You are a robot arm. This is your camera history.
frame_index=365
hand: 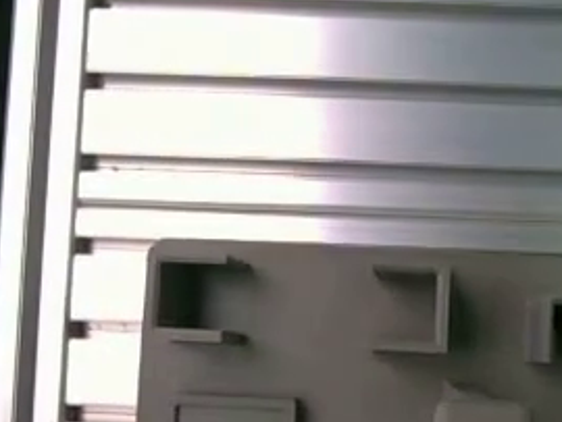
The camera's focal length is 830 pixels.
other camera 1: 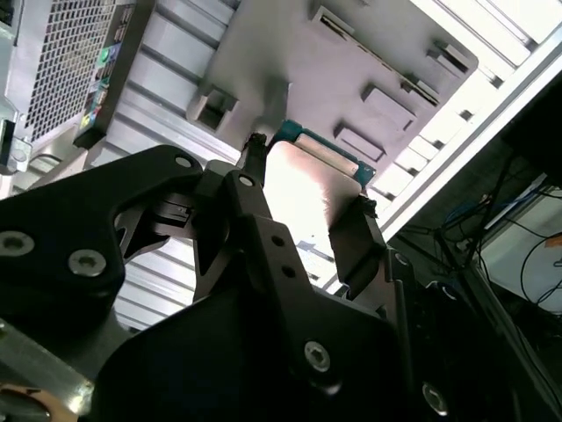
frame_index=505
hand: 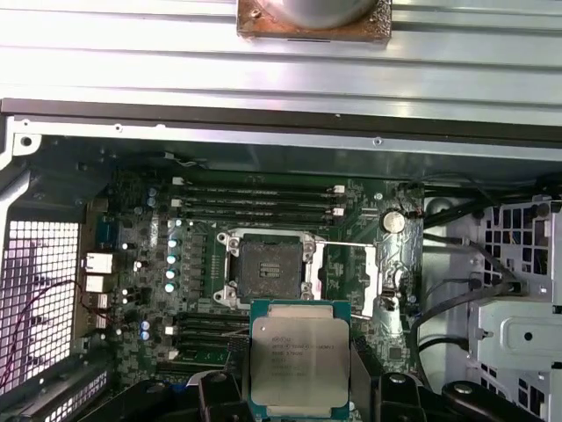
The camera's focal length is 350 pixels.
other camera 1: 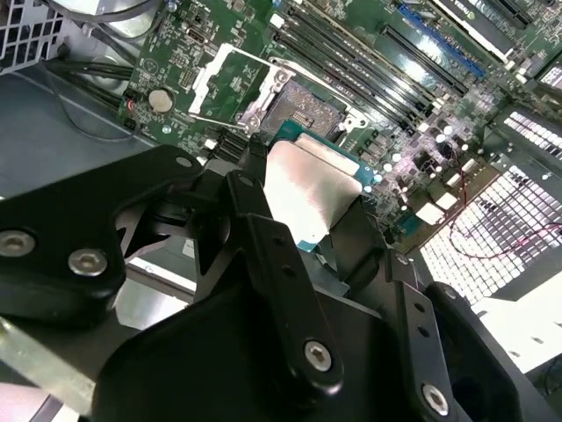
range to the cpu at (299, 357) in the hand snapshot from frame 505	15.1 centimetres.
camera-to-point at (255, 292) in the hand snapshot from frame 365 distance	39.0 centimetres.
